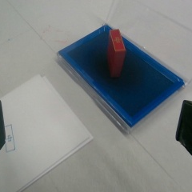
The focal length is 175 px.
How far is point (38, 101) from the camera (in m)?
0.21
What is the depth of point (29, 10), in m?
0.31
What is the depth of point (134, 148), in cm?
17.5
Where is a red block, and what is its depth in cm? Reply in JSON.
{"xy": [116, 51], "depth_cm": 16.8}
